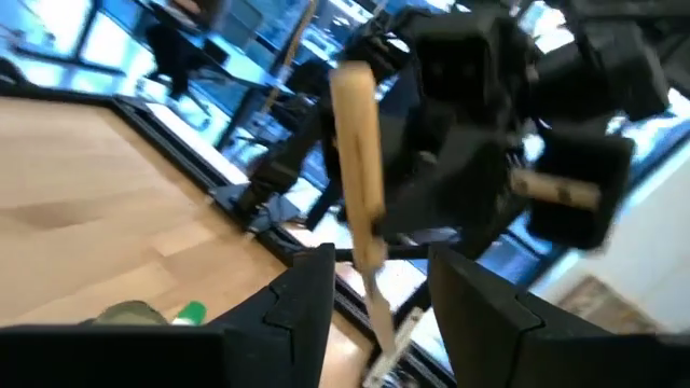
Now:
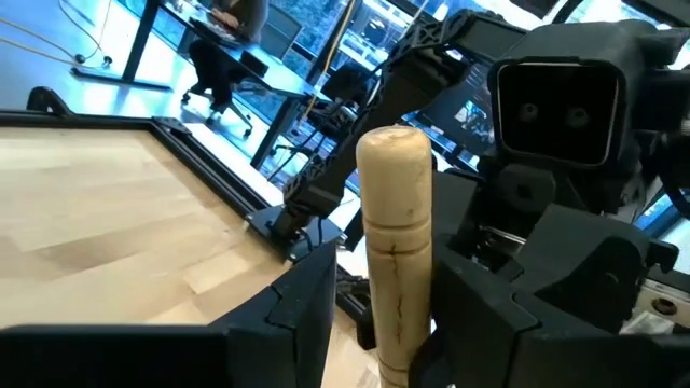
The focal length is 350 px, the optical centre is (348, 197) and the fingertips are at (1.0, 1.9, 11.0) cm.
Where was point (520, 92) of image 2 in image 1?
[431, 56]
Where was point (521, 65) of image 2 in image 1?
[430, 40]
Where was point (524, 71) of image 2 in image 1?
[432, 43]
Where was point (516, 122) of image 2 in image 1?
[431, 76]
